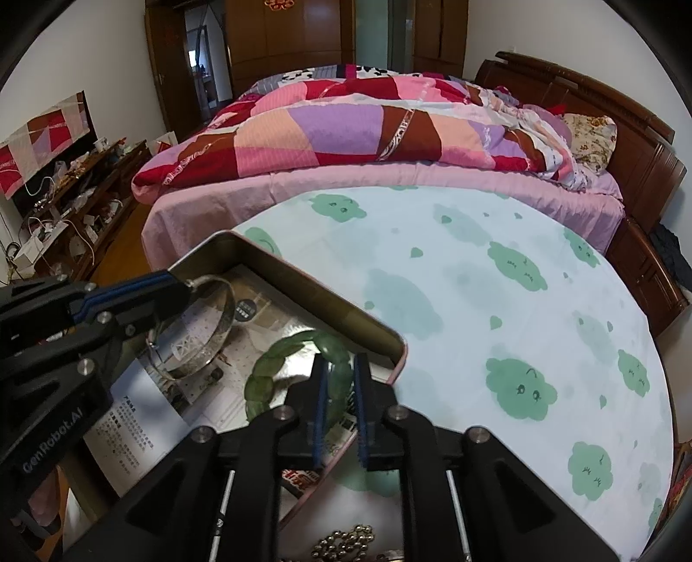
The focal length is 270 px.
From the lens, the point at (x=251, y=394) is about 126 mm away.
The point at (x=302, y=167) appears at a camera distance of 615 mm.
The point at (x=495, y=395) appears at a camera distance of 145 mm.
